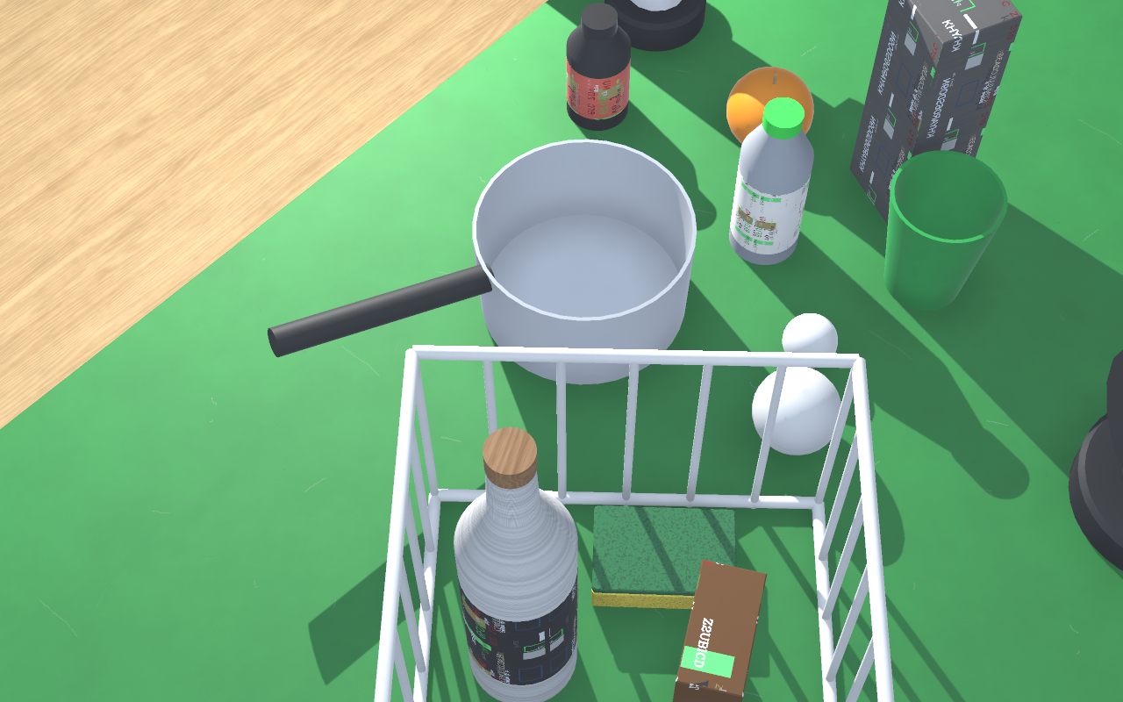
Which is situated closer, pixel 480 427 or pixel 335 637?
pixel 335 637

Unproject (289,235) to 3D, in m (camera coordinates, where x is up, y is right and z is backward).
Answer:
(0.095, -0.224, -1.352)

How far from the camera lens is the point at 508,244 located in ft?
4.40

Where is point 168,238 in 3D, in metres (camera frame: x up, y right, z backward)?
(0.163, -0.568, -2.369)

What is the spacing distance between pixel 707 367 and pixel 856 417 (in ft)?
0.33

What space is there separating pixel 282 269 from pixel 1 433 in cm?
25.3

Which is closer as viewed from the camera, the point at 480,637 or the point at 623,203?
the point at 480,637

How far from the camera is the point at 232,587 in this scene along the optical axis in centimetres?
118.6

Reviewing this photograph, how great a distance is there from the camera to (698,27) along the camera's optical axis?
145.7 centimetres

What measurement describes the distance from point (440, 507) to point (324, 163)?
1311 millimetres

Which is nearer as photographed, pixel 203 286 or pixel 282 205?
pixel 203 286

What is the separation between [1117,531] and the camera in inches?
45.97

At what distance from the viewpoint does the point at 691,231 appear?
124.3cm

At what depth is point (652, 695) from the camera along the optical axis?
3.744 feet

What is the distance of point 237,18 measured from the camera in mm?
2596

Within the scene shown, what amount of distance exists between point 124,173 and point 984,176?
60.52 inches

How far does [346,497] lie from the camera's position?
4.016 feet

